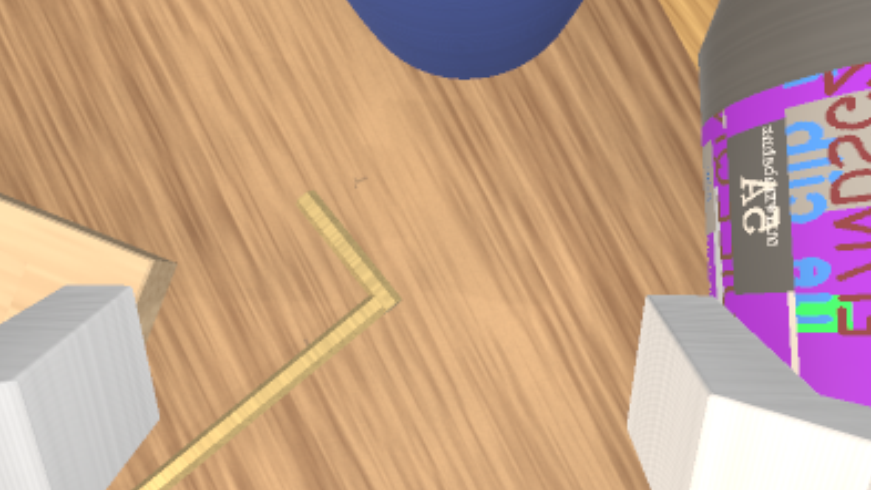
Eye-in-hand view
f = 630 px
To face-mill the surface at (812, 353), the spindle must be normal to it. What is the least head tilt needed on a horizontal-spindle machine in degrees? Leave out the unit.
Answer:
42
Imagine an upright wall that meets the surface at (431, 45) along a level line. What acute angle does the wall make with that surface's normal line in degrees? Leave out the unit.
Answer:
84
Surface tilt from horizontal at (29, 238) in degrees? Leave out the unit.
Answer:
0
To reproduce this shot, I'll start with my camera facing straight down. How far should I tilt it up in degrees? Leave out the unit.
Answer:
8
